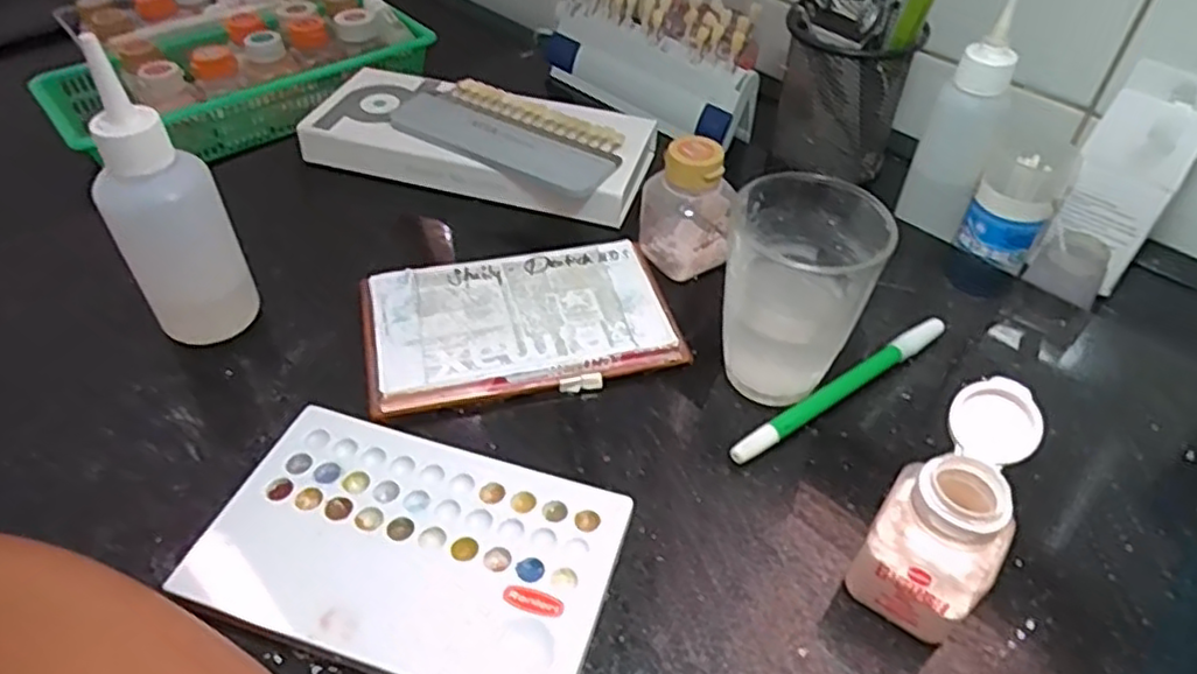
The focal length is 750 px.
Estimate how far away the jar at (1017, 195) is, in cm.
44.6
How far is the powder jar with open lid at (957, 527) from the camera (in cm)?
27.7
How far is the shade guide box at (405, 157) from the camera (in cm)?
48.6
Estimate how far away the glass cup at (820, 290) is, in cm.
34.7
